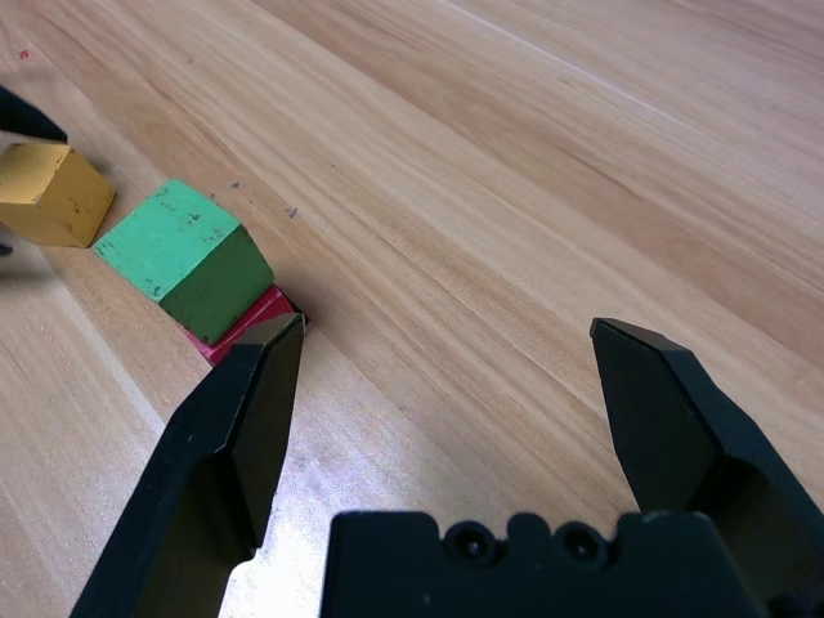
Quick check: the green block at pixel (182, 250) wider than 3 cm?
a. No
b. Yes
b.
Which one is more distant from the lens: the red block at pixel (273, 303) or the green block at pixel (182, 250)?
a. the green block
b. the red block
b.
